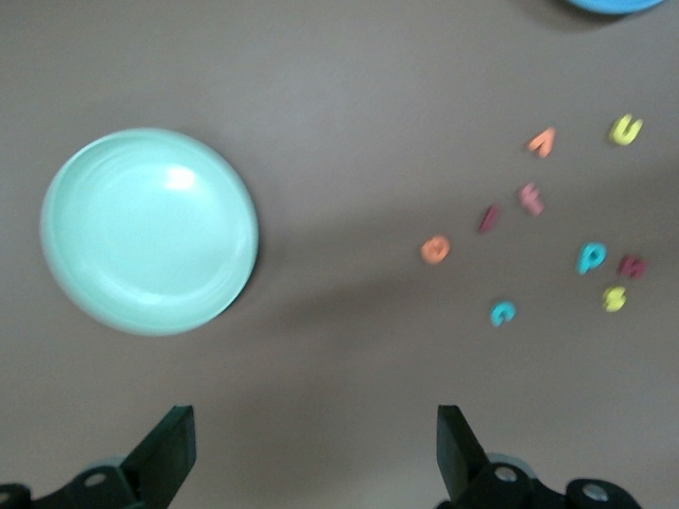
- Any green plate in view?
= Yep.
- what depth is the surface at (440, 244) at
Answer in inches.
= 17.4
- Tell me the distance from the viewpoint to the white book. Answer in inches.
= White book not found.
